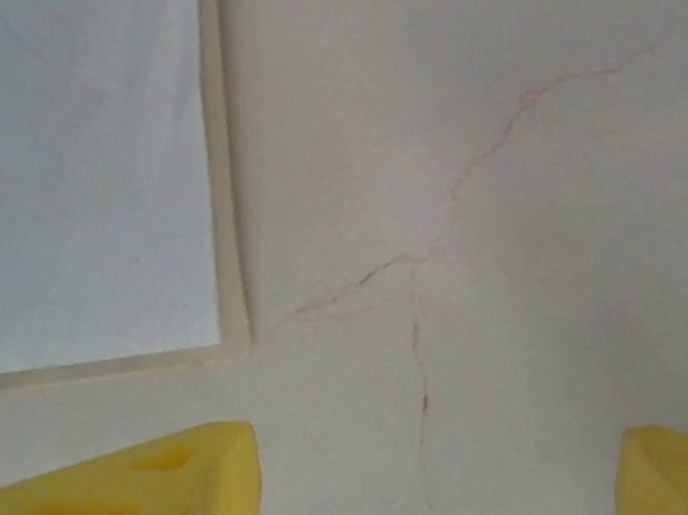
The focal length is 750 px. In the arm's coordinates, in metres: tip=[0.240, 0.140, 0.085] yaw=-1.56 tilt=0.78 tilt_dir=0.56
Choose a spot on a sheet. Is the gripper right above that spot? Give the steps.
Sheet: at (21, 214)
Spot straight below the gripper: (595, 409)
Offset right in the picture ~ -0.199 m
Offset up in the picture ~ 0.053 m
Picture right, in the arm's axes = (cos(yaw), sin(yaw)) = (cos(-1.56), sin(-1.56)) = (0.011, -1.000)
Picture up, in the arm's axes = (-sin(yaw), cos(yaw)) = (1.000, 0.011)
Move = offset right * picture right + offset up * picture up = -0.199 * (0.011, -1.000) + 0.053 * (1.000, 0.011) = (0.051, 0.200) m
Goal = tip + move = (0.240, 0.140) + (0.051, 0.200) = (0.291, 0.340) m
Length of the move = sqrt(0.051**2 + 0.200**2) = 0.206 m
Lined up (within 0.02 m)? 0.206 >= 0.02, so no
